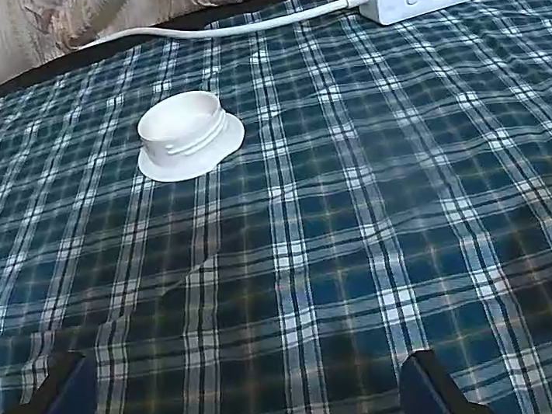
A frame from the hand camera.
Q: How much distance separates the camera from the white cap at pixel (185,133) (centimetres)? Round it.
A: 25 centimetres
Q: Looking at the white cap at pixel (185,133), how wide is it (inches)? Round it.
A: 2 inches
